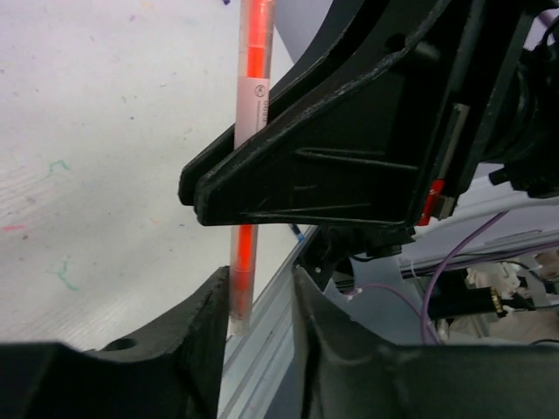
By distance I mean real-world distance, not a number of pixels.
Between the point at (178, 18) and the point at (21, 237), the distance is 35.2 cm.
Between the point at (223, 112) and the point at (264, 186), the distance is 39.2 cm.
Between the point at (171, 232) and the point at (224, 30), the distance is 36.4 cm.
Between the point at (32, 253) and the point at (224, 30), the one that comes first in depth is the point at (32, 253).
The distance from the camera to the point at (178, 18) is 45.2 cm.
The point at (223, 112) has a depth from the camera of 47.2 cm.
